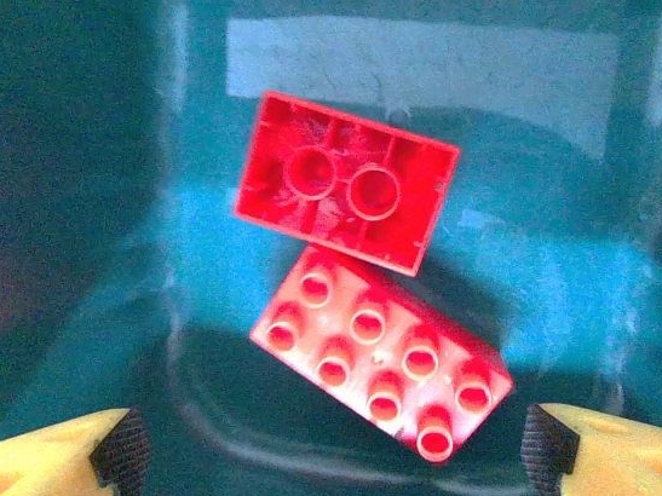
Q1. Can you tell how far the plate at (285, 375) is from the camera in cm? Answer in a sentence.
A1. I can't find the plate in this picture.

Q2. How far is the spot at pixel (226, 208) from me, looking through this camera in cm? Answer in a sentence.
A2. By my estimate, the spot at pixel (226, 208) is 14.1 centimetres from the camera.

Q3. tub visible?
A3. Yes

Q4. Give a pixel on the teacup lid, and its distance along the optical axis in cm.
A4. I'd need a view that shows the teacup lid, and this one doesn't.

